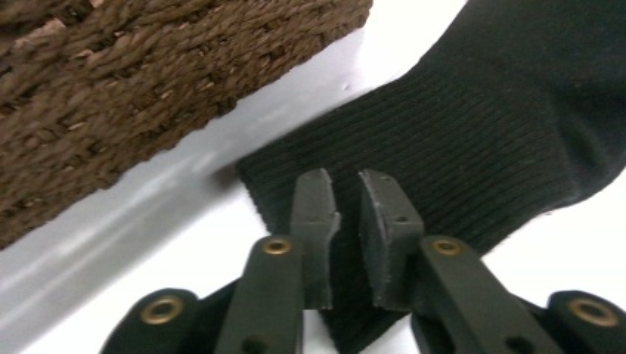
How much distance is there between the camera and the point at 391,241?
7.3cm

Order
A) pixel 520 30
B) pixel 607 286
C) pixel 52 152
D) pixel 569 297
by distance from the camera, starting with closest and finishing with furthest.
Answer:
pixel 569 297 → pixel 52 152 → pixel 607 286 → pixel 520 30

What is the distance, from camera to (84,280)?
0.353ft

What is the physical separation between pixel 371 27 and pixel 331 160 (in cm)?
8.9

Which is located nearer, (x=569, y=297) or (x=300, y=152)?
(x=569, y=297)

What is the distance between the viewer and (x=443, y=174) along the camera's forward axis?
10.2cm

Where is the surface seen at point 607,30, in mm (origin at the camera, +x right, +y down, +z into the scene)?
(142, -71, 154)

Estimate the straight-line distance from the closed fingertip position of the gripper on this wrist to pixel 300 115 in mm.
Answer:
43

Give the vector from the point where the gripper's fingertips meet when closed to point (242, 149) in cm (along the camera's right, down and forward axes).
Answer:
(-3.9, -1.7, 1.6)

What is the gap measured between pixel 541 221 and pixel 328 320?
0.303 feet

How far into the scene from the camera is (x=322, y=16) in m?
0.129

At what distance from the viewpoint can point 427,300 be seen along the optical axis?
2.65 inches

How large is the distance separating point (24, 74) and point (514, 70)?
0.551 ft

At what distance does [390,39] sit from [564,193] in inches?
3.91

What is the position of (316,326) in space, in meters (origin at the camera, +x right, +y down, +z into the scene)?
(0.001, 0.042, 0.088)

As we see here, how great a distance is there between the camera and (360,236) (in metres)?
0.093

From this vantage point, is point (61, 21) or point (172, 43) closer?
point (61, 21)

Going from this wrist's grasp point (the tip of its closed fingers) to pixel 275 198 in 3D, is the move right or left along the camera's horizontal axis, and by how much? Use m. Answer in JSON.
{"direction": "left", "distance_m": 0.022}

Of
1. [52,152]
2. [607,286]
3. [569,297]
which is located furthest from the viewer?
[607,286]

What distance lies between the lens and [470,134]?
11.3 centimetres

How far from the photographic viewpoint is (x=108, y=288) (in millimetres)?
107

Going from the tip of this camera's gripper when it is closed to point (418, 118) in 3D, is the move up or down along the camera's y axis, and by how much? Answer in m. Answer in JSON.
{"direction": "up", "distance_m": 0.028}

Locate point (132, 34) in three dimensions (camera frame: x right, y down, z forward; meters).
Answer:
(-0.049, -0.038, 0.086)

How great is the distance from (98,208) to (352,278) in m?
0.095

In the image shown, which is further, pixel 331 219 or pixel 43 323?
pixel 43 323

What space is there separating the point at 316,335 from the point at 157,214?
0.072 m

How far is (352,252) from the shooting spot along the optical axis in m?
0.092
